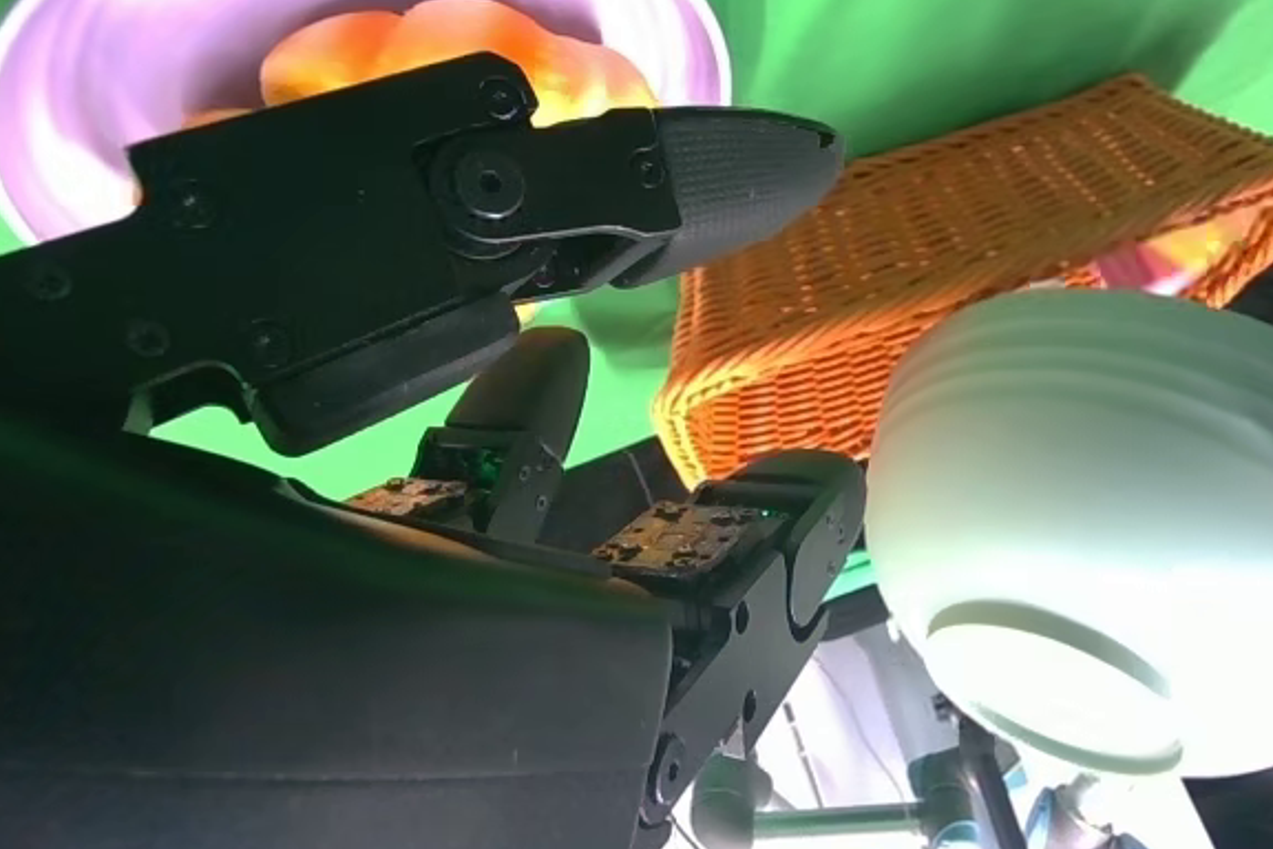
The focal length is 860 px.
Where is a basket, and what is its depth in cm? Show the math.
Pixel: (796, 328)
Edges: (657, 395), (1265, 137)
Apparent size = √((1265 - 657)² + (395 - 137)²) = 660 px
Physical size ≈ 25.1 cm
Depth = focal length × physical size / apparent size = 860 × 25.1 / 660 = 32.7 cm
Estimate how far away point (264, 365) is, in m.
0.069
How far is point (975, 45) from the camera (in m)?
0.317
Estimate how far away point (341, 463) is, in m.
0.458
